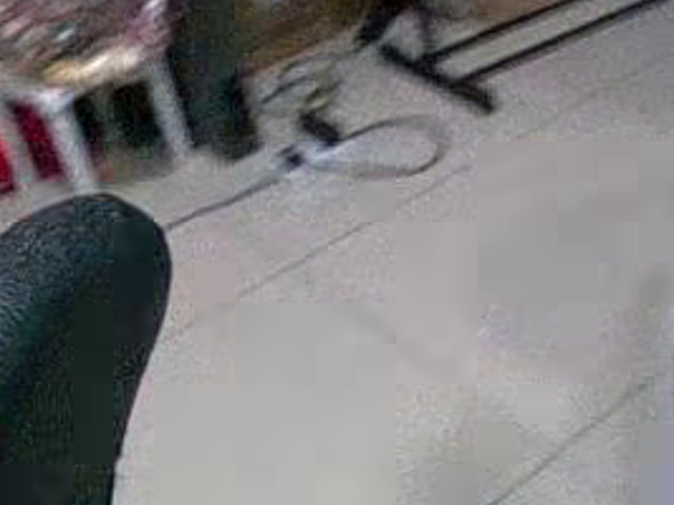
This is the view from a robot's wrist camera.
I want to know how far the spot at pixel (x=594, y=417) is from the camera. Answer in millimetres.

1198 mm

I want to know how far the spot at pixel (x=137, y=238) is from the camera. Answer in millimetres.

101 mm

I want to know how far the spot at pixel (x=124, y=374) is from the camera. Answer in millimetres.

92 mm

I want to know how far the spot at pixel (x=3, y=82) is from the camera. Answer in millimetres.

1721 mm

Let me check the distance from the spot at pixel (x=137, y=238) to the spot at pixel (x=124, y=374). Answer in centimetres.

1.5 cm

